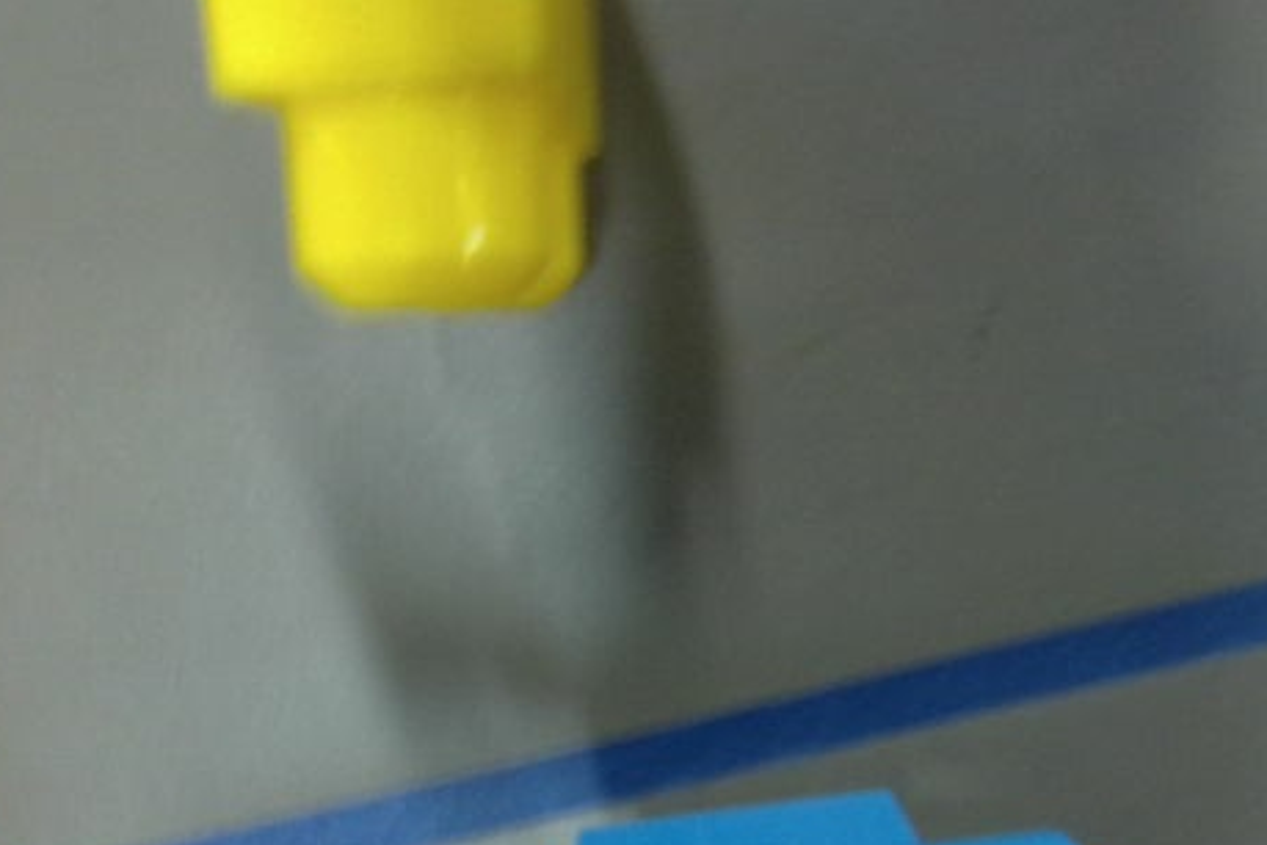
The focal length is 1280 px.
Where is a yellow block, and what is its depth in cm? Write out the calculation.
Location: (401, 9)
Edges: (217, 90), (595, 78)
Apparent span = sqrt((595 - 217)^2 + (90 - 78)^2) = 378 px
True span ≈ 5.4 cm
Depth = focal length * true span / apparent span = 1280 * 5.4 / 378 = 18.3 cm
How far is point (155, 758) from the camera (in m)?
0.22
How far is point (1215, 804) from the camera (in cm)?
22.3
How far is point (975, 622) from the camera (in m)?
0.22
